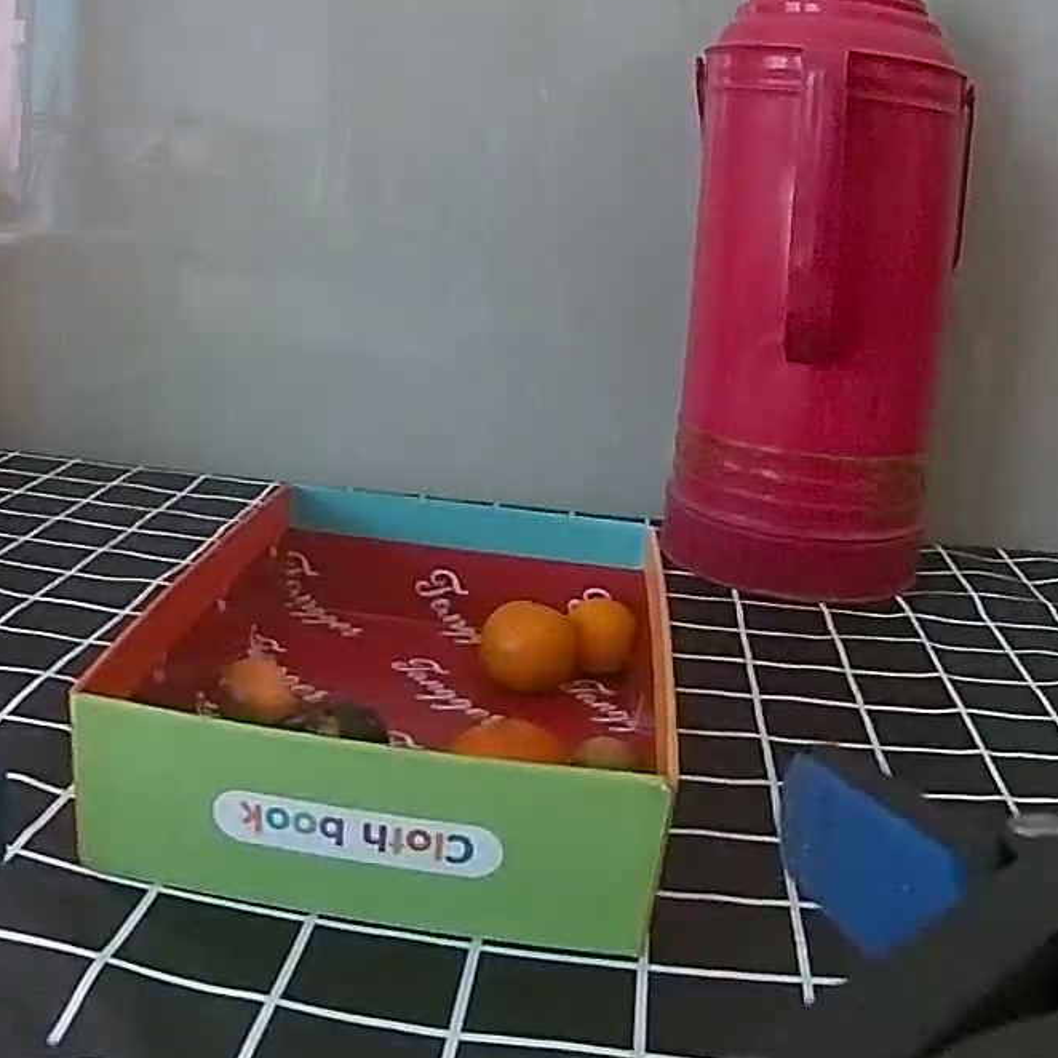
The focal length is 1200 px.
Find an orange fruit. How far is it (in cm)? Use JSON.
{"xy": [531, 652], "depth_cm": 46.6}
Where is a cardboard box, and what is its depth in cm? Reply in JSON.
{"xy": [371, 595], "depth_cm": 53.7}
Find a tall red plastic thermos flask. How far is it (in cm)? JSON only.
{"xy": [833, 104], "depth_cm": 51.0}
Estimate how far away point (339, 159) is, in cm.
74.2
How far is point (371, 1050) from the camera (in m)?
0.27
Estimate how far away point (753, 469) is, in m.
0.60
